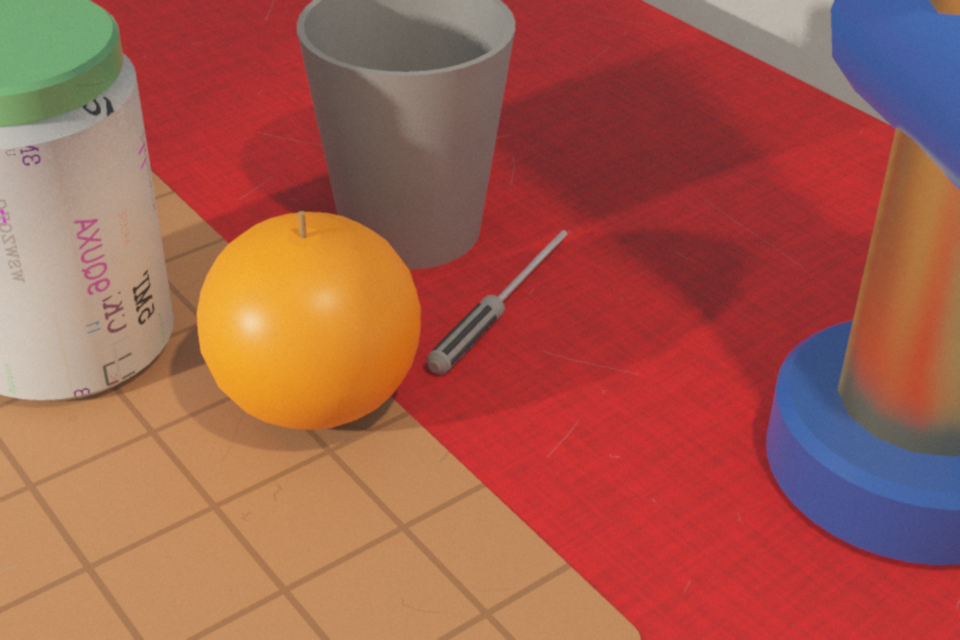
In this image, which is closer: pixel [644, 591] or pixel [460, 54]?

Pixel [644, 591].

How far back from the lens is the screwdriver at [478, 321]? I need it in centimetres. Round it.

58 cm.

Estimate the distance from the camera to the cup at [409, 122]. I need it in centimetres. Round it.

57 cm.

Measure how much further back pixel [777, 207] is relative to pixel [770, 358]. I need it in centimetres. Round it.

9 cm.

Report the depth value at pixel [153, 128]. I need it in centimetres. Round it.

72 cm.

Looking at this photo, what's the depth of pixel [18, 451]? I need it in centimetres. Round it.

53 cm.

I need to know if pixel [802, 467] is closer than 70 cm to the camera. Return a boolean.

True

